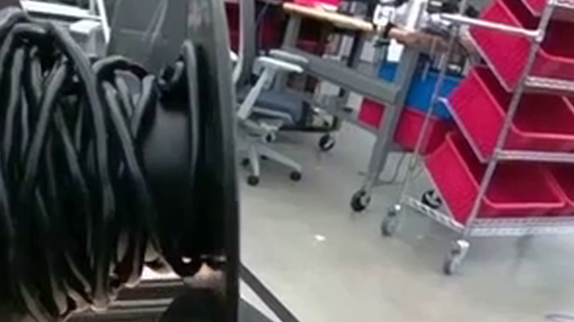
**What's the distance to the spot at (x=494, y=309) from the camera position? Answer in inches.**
It's 112.4 inches away.

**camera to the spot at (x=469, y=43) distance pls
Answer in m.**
Roughly 3.232 metres.

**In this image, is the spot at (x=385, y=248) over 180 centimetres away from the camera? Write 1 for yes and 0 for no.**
1

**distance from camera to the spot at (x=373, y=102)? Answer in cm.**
386.1 centimetres or so.

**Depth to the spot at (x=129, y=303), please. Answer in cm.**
The camera is 71.5 centimetres from the spot at (x=129, y=303).

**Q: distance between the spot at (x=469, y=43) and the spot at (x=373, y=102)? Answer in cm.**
That's roughly 74.9 centimetres.

